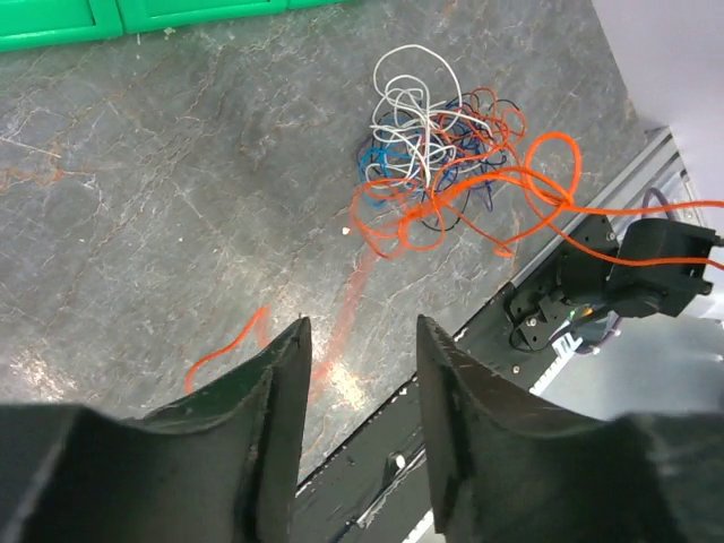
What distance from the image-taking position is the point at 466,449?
71 millimetres

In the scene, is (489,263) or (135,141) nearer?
(135,141)

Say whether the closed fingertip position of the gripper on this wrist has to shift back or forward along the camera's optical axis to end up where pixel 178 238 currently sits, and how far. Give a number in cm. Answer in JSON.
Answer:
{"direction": "forward", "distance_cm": 18.0}

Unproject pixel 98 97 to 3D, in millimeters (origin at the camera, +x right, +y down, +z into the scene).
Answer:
(-189, -122, 307)

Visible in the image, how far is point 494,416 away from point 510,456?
2.1 cm

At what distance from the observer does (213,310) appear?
13.39 inches

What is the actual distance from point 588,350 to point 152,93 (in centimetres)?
52.9

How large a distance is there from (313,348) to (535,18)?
1.493ft

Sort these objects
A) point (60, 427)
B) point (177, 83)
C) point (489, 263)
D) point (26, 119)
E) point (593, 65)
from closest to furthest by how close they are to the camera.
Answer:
point (60, 427) < point (26, 119) < point (177, 83) < point (489, 263) < point (593, 65)

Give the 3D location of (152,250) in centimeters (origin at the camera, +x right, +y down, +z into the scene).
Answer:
(-15.8, -1.6, 32.1)

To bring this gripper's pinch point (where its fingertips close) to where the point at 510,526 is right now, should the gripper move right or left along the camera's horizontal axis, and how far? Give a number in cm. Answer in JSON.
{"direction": "right", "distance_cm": 2.1}

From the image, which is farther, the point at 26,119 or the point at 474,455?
the point at 26,119

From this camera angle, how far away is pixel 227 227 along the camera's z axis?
0.35 meters

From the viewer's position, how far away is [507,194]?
1.595 feet

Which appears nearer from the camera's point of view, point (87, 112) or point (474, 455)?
point (474, 455)

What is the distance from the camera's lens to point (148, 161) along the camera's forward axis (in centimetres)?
32.1

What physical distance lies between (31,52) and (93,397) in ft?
0.77

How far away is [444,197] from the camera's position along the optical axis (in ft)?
1.45

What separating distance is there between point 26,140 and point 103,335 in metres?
0.14

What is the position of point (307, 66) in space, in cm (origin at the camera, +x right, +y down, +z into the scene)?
(-5.3, -17.7, 37.9)

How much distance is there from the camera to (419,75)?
1.422 feet

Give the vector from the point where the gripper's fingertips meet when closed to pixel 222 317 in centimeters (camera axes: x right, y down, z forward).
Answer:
(-11.1, 1.5, 19.4)

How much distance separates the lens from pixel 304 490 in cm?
37.1

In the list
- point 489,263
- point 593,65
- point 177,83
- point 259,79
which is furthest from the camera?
point 593,65

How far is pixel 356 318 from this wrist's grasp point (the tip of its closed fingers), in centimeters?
24.9

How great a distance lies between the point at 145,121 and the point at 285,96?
0.367 feet

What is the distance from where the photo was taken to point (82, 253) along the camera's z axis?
0.30m
